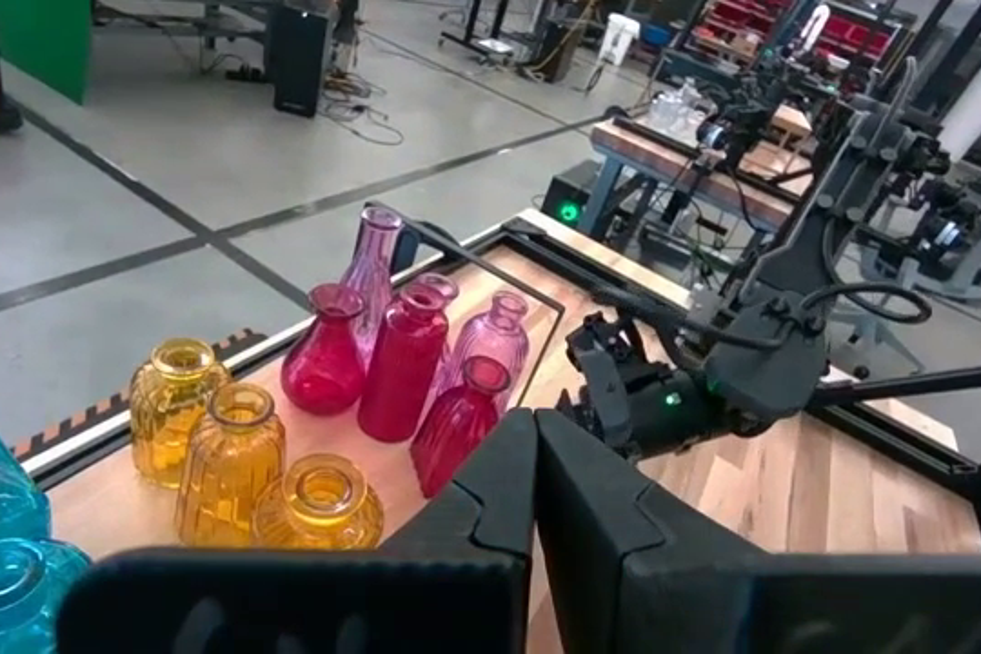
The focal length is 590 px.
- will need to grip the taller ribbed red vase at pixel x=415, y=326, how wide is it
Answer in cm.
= 5.0
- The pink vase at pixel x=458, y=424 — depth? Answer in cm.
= 44.2
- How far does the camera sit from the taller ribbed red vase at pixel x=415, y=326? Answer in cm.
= 42.9
